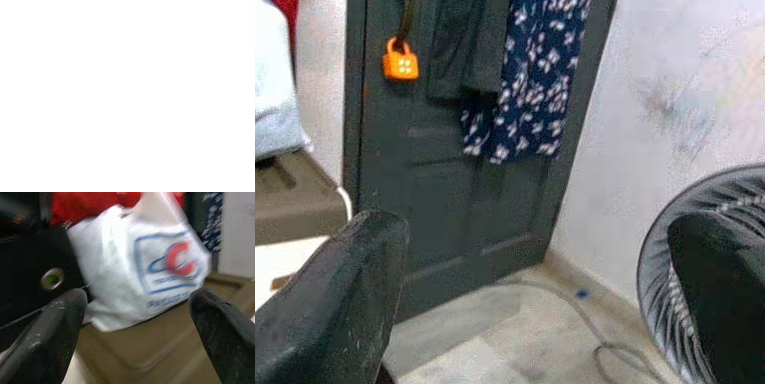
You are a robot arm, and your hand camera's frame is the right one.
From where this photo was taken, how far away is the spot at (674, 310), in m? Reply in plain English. Seen from the camera, the spot at (674, 310) lies at a depth of 0.441 meters.
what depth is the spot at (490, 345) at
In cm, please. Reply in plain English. Along the camera's viewing axis, the spot at (490, 345) is 110.0 centimeters out.
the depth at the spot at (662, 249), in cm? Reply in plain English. The spot at (662, 249) sits 43.9 centimeters from the camera.
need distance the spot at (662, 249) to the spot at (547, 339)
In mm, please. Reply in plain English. A straight line from the spot at (662, 249) to the spot at (547, 339) would be 807 millimeters long.
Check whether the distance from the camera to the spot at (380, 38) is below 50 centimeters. No
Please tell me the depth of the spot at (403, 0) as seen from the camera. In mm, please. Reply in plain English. The camera is separated from the spot at (403, 0) by 761 millimeters.
